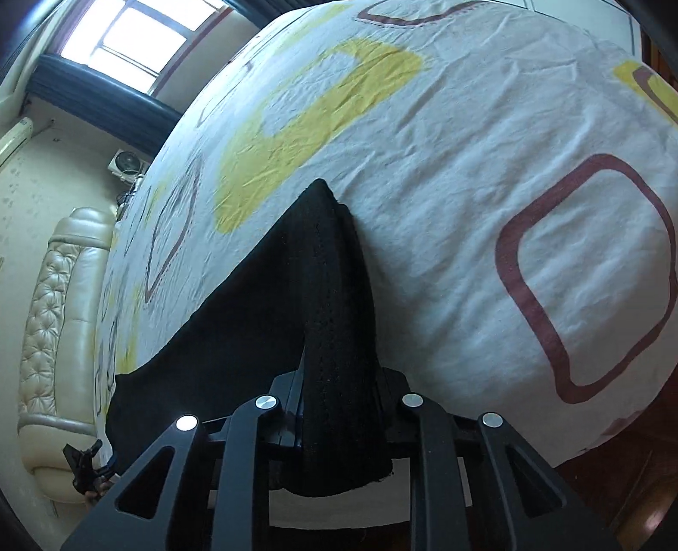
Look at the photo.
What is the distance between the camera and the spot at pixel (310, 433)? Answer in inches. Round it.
The spot at pixel (310, 433) sits 3 inches from the camera.
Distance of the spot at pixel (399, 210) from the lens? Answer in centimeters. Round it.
The camera sees the spot at pixel (399, 210) at a depth of 13 centimeters.
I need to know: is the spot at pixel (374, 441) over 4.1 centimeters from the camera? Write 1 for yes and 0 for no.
1
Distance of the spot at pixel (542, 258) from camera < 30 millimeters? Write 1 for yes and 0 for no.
0
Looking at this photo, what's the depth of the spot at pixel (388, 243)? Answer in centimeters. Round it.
From the lens, the spot at pixel (388, 243) is about 13 centimeters away.
